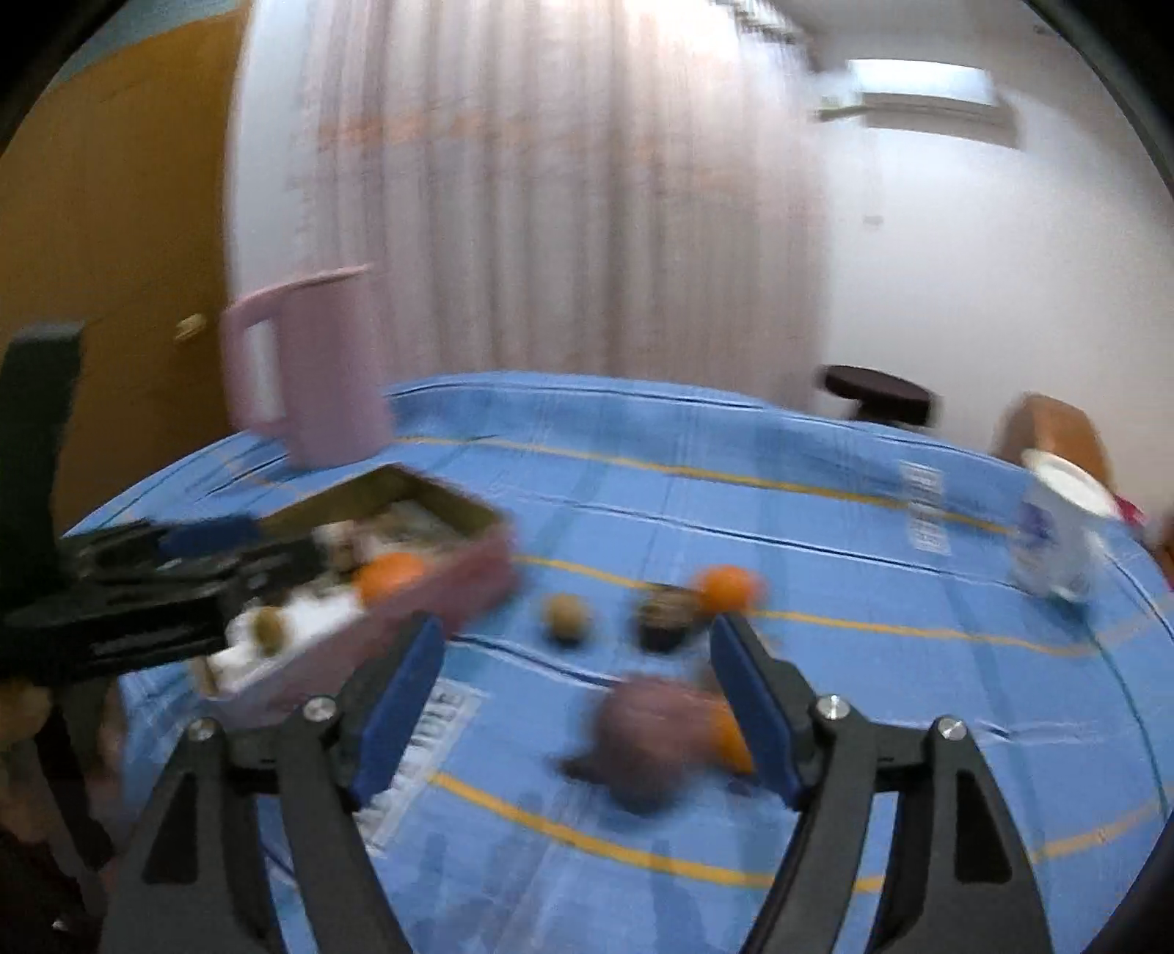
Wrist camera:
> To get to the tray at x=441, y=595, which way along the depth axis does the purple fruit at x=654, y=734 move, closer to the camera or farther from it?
farther
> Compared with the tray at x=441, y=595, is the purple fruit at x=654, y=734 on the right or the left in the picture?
right
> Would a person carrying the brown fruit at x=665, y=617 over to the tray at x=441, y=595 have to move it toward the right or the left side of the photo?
left
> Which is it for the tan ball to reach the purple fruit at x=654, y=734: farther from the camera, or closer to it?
closer
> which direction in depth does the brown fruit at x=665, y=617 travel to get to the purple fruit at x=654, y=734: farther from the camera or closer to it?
closer
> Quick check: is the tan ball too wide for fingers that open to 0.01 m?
yes
